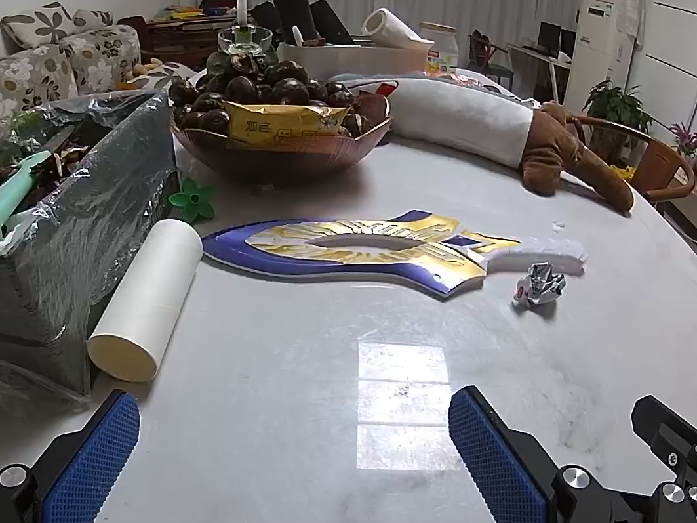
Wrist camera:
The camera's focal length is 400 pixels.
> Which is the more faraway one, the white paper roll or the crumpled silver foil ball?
the crumpled silver foil ball
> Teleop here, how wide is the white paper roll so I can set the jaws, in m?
approx. 0.038 meters
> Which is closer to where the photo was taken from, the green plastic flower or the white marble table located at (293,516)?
the white marble table
